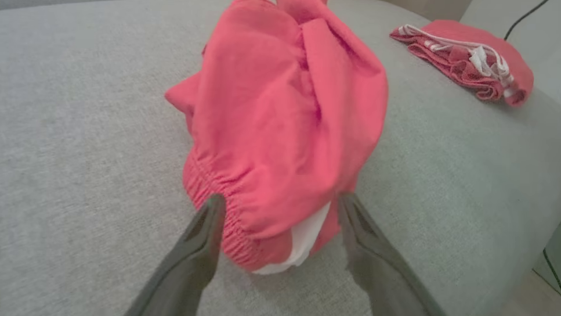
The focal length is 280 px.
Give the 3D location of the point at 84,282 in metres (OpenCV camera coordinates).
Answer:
(-0.090, 0.057, 0.124)

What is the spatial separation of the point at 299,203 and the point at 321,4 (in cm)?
15.9

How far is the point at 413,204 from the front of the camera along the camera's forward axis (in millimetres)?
210

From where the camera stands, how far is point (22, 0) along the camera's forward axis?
0.401m

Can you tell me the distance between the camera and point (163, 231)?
148 mm

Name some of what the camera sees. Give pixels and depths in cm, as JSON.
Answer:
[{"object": "gathered waistband", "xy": [233, 239], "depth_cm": 11.8}]

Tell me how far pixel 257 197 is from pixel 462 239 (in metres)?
0.178

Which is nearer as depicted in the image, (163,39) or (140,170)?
(140,170)

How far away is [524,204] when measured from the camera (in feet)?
0.839

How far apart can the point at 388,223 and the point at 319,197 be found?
0.327ft

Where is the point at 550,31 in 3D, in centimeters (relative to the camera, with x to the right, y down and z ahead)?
(65.8, -31.0, 67.7)

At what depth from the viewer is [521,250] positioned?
0.224m

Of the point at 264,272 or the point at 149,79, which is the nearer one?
the point at 264,272

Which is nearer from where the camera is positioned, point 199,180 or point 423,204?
point 199,180

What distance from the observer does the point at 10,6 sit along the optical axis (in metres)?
0.394

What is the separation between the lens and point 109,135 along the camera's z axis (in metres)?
0.179

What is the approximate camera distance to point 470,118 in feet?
1.022

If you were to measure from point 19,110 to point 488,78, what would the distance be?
0.454m
